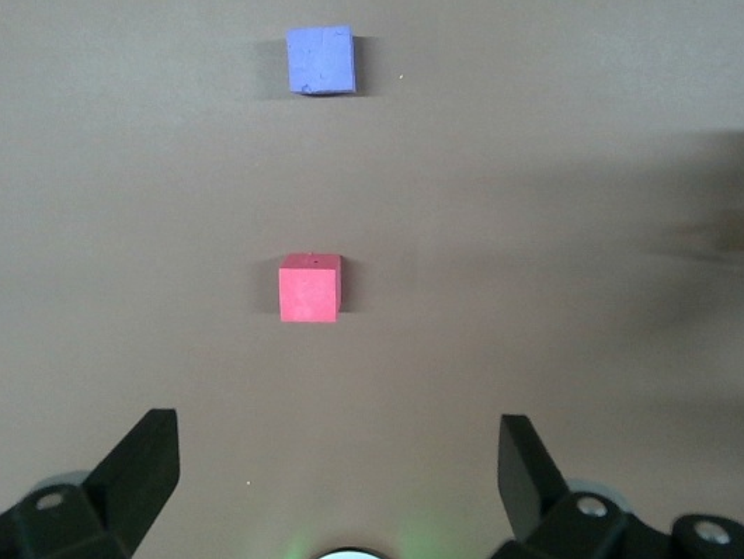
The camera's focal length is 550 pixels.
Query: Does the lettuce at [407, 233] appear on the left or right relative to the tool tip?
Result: I don't see any lettuce in this image.
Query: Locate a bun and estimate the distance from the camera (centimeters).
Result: I can't find the bun in this picture.
